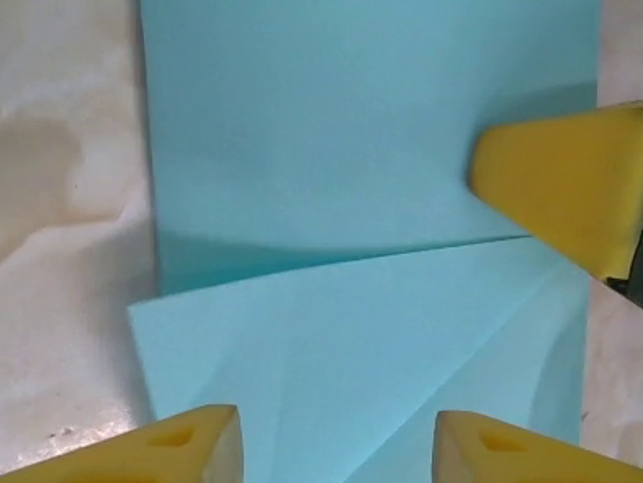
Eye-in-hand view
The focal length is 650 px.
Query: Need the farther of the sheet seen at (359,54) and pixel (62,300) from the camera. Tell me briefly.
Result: The sheet seen at (359,54) is further away.
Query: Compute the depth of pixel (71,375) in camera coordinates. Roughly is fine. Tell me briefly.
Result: Close to 0.14 meters.
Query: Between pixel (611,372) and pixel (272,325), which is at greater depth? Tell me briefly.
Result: Pixel (611,372) lies farther out.
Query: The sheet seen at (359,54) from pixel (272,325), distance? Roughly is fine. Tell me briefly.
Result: Straight line: 0.07 meters.
